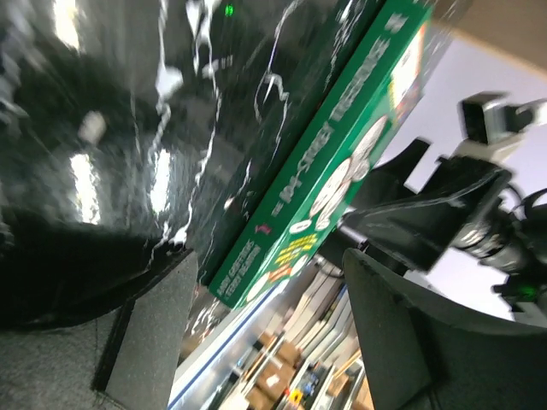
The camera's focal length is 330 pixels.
**Question:** Compared with pixel (441,202), is pixel (255,223) farther from the camera? (Y/N)
**Answer:** N.

**Question:** What distance is pixel (443,230) from the camera at (meters)?
**Answer:** 0.267

**Question:** farther from camera: pixel (149,172) than pixel (457,100)? (Y/N)
**Answer:** N.

**Question:** How far does pixel (398,102) lie from the point of view of this shot (meters)?
**Answer:** 0.234

**Question:** Please tell me the depth of pixel (128,187) as seen from the camera. Report lengths in meters.
**Answer:** 0.090

